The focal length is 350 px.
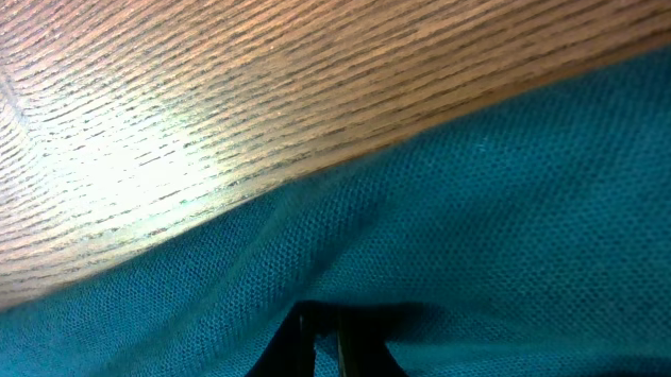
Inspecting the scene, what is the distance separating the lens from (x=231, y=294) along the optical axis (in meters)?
0.090

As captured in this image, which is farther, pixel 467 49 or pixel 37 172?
pixel 37 172

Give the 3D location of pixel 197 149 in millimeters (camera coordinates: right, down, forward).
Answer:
(-38, -11, 95)

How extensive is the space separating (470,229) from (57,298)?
13.3cm

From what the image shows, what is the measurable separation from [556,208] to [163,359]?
0.370 ft

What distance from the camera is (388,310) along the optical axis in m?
0.087

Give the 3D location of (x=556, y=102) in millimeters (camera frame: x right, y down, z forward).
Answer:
(46, -18, 71)

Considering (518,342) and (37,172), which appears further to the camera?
(37,172)

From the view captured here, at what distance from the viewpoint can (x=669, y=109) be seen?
0.065 m

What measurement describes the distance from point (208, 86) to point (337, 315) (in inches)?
2.69

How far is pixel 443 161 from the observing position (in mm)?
75

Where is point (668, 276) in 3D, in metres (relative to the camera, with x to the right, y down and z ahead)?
(0.067, 0.018, 0.070)

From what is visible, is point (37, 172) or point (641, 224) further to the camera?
point (37, 172)

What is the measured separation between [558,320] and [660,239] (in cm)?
2.6

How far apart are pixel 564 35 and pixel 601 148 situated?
26 millimetres

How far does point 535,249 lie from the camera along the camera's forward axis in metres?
0.074

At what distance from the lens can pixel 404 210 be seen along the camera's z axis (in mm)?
79

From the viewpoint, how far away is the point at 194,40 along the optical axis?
8.8 cm

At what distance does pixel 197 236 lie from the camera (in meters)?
0.099

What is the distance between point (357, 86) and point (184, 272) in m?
0.071

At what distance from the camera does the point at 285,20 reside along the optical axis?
0.083 m
